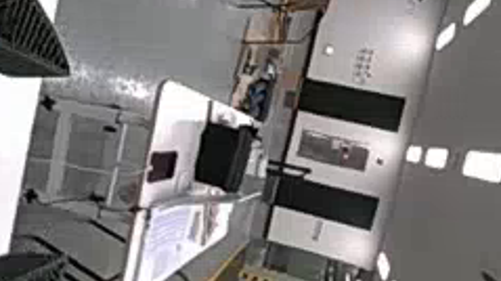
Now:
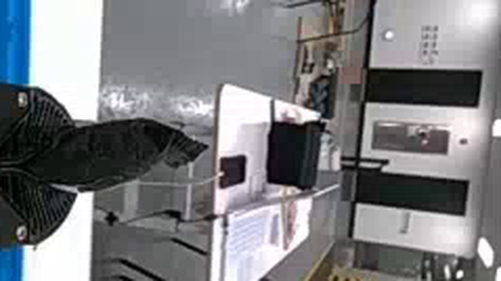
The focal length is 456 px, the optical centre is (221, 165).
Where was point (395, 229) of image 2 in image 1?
[307, 235]
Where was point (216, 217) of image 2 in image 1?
[140, 209]
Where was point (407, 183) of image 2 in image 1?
[324, 193]
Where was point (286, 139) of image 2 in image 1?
[218, 140]
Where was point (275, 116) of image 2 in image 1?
[211, 117]
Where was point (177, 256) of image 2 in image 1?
[92, 239]
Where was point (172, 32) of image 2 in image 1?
[121, 12]
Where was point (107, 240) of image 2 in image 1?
[23, 216]
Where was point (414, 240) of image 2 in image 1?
[321, 247]
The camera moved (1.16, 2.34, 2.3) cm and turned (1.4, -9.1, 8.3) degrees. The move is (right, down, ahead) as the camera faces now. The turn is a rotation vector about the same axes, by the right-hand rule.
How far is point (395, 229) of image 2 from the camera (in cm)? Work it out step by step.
Match in image 1: (307, 235)
Lens distortion: small
Without the rotation = (307, 235) rotated by (-1.4, 9.1, -8.3) degrees = (396, 231)
Parallax in y = 231 - 229 = 2 px, too small to triangulate
Depth ~ 872.9 cm
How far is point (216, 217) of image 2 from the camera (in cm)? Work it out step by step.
Match in image 1: (140, 209)
Lens distortion: small
Without the rotation = (140, 209) rotated by (-1.4, 9.1, -8.3) degrees = (221, 225)
Parallax in y = 225 - 217 = 8 px, too small to triangulate
Depth ~ 111.0 cm
